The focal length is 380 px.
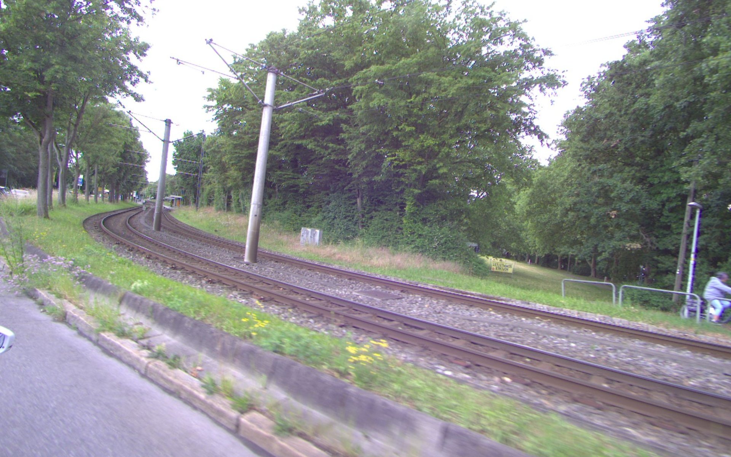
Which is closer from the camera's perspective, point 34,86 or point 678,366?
point 678,366

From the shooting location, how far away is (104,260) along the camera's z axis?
761cm

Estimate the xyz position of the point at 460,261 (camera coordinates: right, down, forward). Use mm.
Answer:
(4804, 1096, 19232)

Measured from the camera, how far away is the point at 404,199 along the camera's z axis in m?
20.2

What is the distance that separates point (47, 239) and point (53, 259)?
3.50 meters

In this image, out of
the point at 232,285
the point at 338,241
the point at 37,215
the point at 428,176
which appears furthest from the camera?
the point at 338,241

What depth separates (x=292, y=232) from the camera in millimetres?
27462

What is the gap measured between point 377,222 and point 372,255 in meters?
4.50

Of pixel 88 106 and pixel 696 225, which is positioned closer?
pixel 696 225

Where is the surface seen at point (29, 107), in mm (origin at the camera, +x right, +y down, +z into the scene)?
(-12969, -4847, 14409)

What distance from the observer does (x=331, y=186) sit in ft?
80.0

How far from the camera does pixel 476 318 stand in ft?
25.4

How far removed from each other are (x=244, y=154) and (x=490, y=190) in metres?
17.8

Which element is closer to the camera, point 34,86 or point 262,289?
point 262,289

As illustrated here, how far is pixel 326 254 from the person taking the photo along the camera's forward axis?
18.5 metres

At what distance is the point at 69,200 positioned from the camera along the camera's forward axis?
3308cm

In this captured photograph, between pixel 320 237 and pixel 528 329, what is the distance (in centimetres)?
1654

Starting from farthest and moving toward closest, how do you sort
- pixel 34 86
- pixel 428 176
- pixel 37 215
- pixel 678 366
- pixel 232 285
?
pixel 428 176 > pixel 37 215 > pixel 34 86 > pixel 232 285 > pixel 678 366

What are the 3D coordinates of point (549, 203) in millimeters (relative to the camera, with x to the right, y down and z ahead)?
(24195, -4445, 49847)

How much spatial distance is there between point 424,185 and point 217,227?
18869 mm

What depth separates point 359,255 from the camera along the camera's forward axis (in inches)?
697

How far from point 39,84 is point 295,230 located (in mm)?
16438

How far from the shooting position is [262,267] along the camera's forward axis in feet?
41.3
